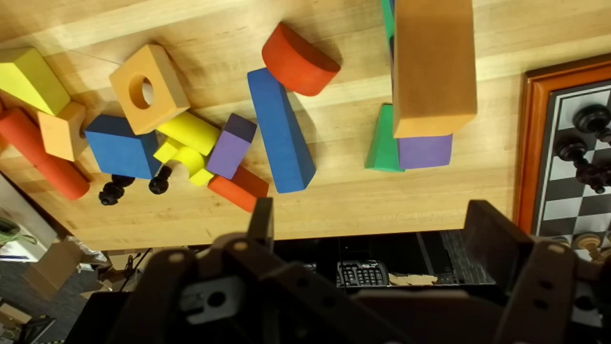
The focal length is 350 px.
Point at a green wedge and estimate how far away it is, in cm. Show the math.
Location: (384, 143)
Endpoints: (384, 103), (384, 171)
Apparent size = 171 − 103 = 68 px
Real size ≈ 7.8 cm
Depth = focal length × real size ÷ apparent size = 350 × 7.8 ÷ 68 = 40.1 cm
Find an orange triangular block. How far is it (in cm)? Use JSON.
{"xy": [434, 71], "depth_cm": 17.8}
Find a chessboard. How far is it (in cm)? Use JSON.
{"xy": [531, 157], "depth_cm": 41.7}
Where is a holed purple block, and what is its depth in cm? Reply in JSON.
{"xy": [425, 152], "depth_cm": 25.6}
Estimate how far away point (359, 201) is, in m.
0.530
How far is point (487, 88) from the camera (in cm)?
38.0
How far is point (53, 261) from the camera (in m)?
2.106
